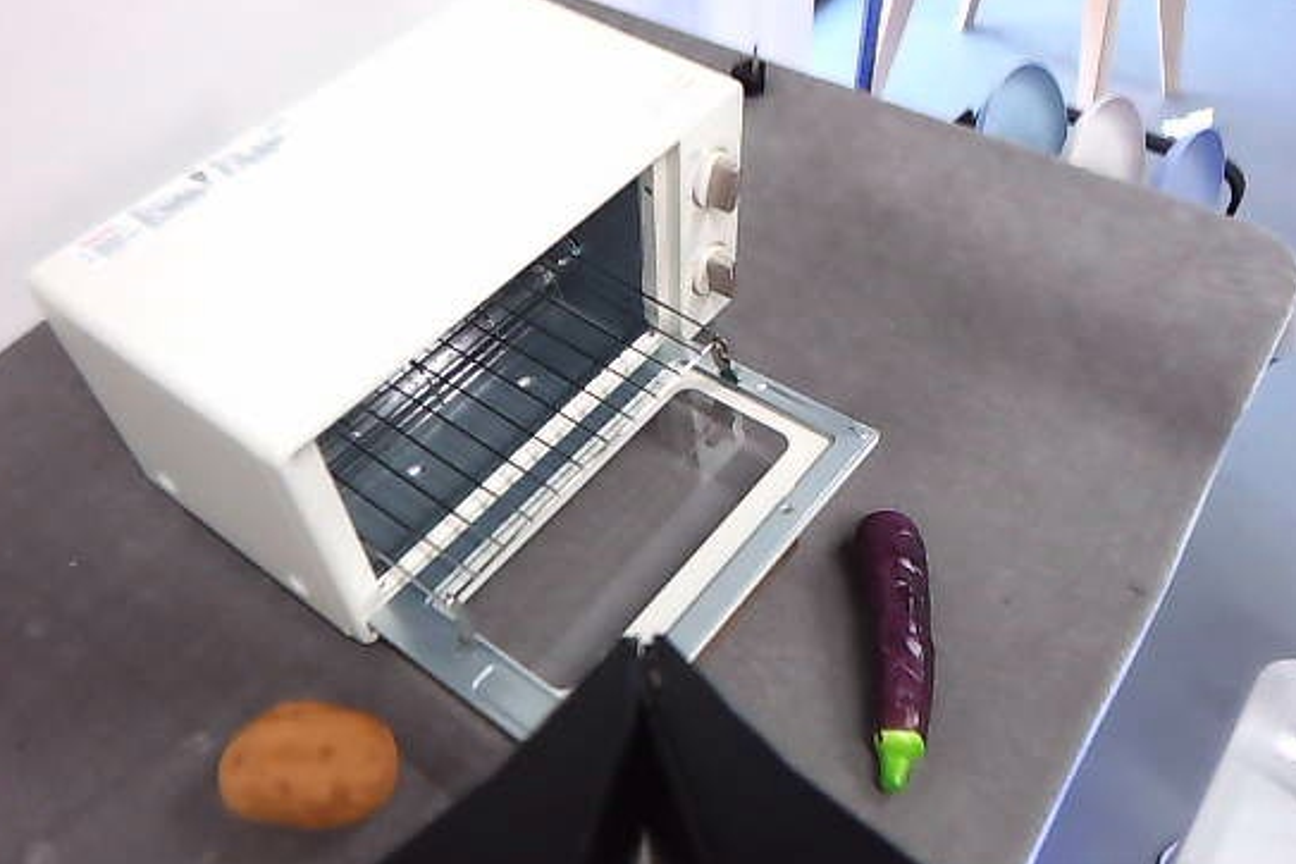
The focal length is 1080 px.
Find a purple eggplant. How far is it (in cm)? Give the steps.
Pixel: (893, 640)
Endpoints: (888, 510), (911, 774)
Size in pixels = sqrt((911 - 888)^2 + (774 - 510)^2) = 265 px
Physical size: about 15.8 cm
Distance = focal length * physical size / size in pixels = 1080 * 15.8 / 265 = 64.4 cm
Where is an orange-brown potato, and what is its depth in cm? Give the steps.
Pixel: (309, 767)
Endpoints: (218, 764), (402, 764)
Size in pixels = 402 - 218 = 184 px
Physical size: about 9.4 cm
Distance = focal length * physical size / size in pixels = 1080 * 9.4 / 184 = 55.2 cm
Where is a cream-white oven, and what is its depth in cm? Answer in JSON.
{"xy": [375, 261], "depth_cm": 55.2}
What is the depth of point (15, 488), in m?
0.741
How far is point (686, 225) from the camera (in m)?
0.667
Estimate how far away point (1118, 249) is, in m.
0.839
